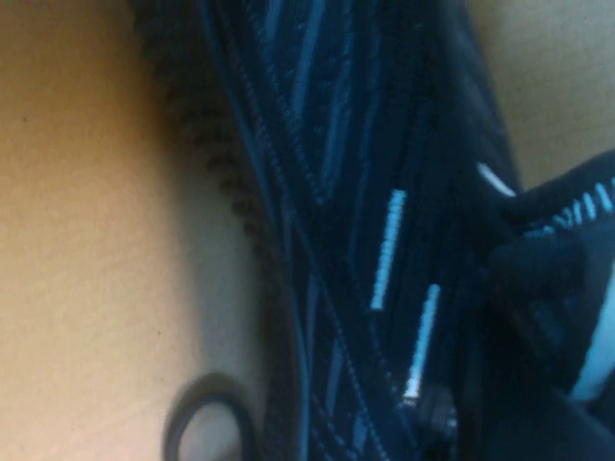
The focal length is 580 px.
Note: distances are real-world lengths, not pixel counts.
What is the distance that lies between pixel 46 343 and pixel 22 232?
31 mm

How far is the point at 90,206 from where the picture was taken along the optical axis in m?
0.171

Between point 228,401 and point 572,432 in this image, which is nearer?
point 572,432

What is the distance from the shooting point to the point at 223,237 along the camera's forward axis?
197mm

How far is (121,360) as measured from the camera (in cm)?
17.2

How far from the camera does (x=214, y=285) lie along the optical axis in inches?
7.55

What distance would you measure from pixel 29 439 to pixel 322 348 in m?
0.121

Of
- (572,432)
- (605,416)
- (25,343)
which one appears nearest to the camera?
(572,432)

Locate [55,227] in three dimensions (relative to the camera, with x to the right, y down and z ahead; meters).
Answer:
(-0.069, -0.003, 0.165)

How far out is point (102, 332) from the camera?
0.169 m

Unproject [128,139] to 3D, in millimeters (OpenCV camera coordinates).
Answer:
(-53, -30, 180)

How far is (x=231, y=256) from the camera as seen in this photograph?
0.648 feet

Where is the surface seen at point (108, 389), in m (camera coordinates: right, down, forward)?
(-0.055, 0.044, 0.169)

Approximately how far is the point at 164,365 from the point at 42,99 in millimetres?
86

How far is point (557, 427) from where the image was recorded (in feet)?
0.236

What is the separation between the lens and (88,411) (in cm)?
16.6

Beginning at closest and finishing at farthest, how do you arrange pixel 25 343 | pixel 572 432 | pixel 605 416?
pixel 572 432 → pixel 605 416 → pixel 25 343

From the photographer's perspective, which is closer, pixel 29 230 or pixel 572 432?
pixel 572 432

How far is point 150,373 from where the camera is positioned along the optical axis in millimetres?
177

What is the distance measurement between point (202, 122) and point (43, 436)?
10.6 cm

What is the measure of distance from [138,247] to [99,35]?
0.066 meters

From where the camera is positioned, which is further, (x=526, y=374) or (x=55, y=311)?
(x=55, y=311)

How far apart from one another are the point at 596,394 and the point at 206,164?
13.7cm
